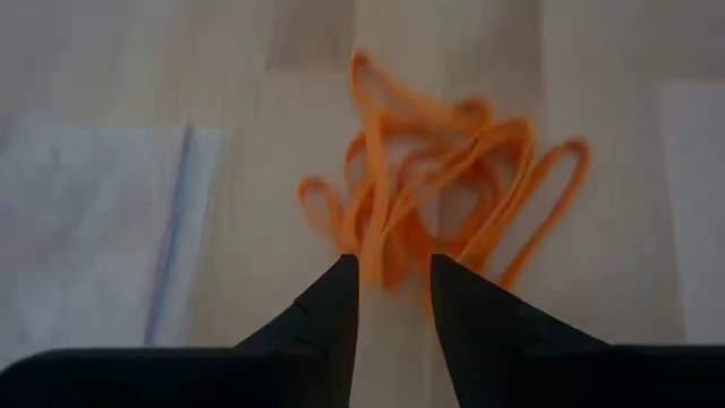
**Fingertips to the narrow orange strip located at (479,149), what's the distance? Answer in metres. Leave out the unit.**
0.068

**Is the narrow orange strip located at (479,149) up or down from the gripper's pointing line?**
up

